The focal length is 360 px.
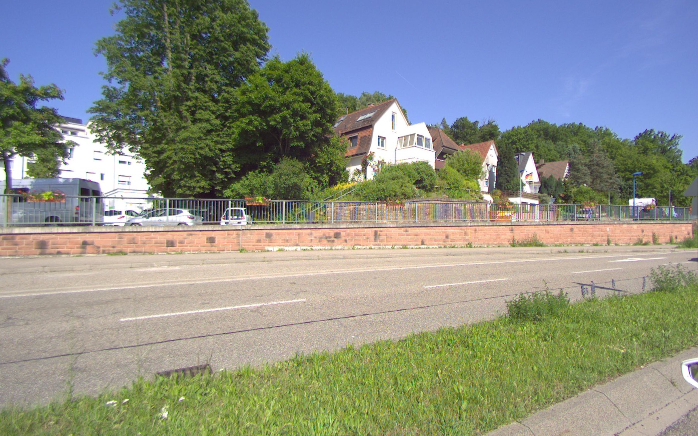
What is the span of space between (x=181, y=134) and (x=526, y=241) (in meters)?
23.5

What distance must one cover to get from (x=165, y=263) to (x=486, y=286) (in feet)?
30.5

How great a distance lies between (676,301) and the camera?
5.83m

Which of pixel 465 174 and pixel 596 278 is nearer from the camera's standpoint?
pixel 596 278

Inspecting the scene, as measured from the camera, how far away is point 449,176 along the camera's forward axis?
96.6 ft

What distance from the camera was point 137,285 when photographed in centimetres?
779

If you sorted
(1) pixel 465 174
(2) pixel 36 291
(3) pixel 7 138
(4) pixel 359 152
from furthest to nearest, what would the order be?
1. (1) pixel 465 174
2. (4) pixel 359 152
3. (3) pixel 7 138
4. (2) pixel 36 291

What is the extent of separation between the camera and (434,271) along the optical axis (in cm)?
1021

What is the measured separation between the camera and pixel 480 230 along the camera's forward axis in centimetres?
1988

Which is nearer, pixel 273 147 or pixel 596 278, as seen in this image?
pixel 596 278

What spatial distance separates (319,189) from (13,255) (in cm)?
2118

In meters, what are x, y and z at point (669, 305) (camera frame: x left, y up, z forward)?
(-5.01, -1.28, 5.64)

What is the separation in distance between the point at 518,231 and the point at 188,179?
2251 cm

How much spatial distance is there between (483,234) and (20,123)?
20.5 metres

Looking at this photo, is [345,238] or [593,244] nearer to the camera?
[345,238]

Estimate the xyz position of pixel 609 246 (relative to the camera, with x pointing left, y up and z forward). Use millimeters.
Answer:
(-14126, -1360, 19616)

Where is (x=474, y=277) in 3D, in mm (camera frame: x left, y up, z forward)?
(-3240, -1424, 9415)

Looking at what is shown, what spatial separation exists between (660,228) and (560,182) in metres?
36.6

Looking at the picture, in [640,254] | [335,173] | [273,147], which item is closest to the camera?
[640,254]

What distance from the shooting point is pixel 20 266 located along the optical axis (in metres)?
9.37

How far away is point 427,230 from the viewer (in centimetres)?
1859

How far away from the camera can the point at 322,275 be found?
31.2ft

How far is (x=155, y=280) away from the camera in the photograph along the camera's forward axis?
8329 mm
